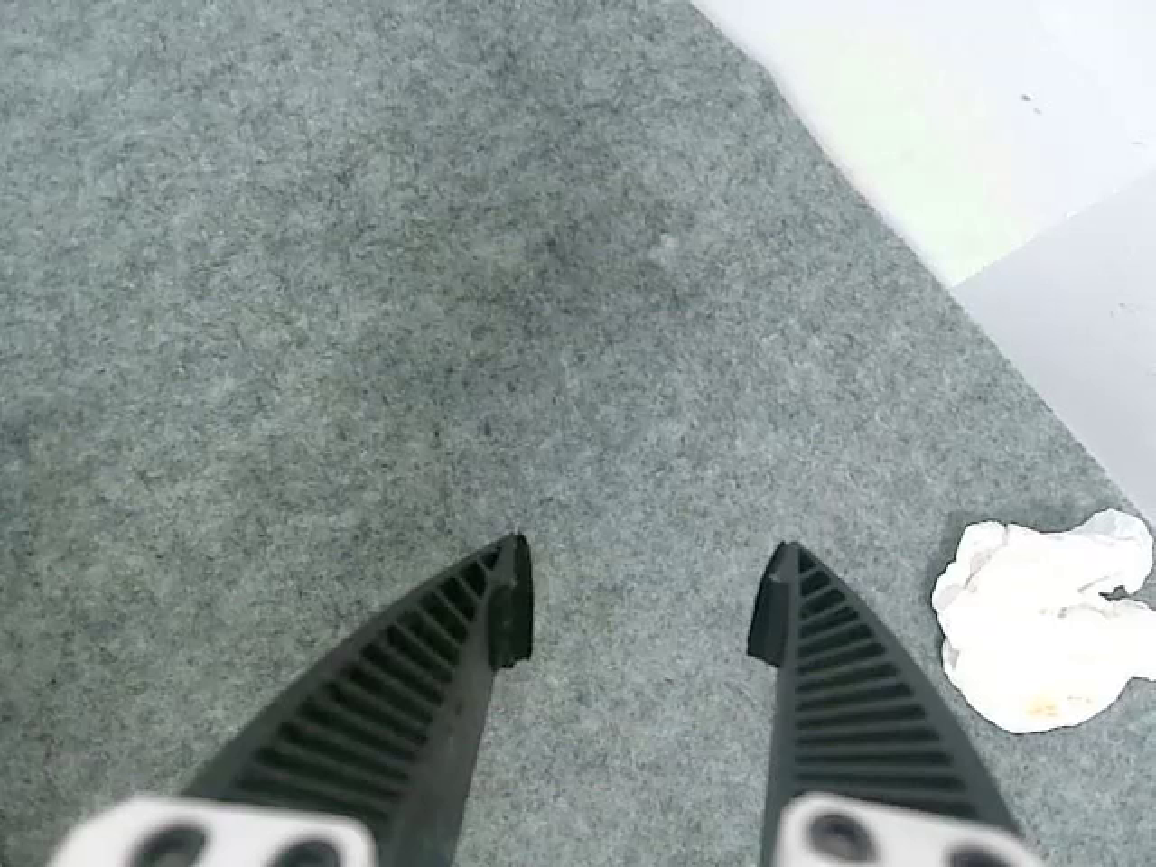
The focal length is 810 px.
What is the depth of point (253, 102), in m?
0.258
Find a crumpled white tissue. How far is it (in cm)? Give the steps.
Position in the image: (1044, 615)
Opposite edges: (1038, 531), (1058, 727)
Span in pixels = √((1058 - 1038)² + (727 - 531)²) = 197 px
Real span ≈ 6.3 cm
Depth = focal length · real span / span in pixels = 810 · 6.3 / 197 = 25.9 cm
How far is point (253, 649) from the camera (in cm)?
22.7
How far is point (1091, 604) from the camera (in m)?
0.268
